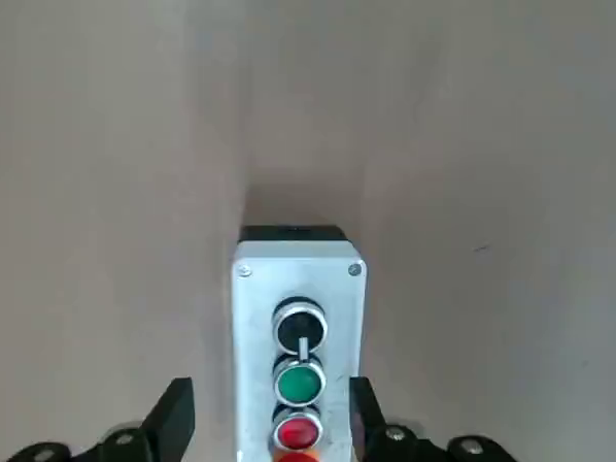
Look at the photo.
The remaining forward travel before the fingers are even with the control box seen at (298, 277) is 5 cm.
The green button lies to the gripper's right.
The horizontal and vertical correction to target the control box is 1 cm right and 3 cm up.
Measured along the approach axis, the fingertips are short of the green button by 6 cm.
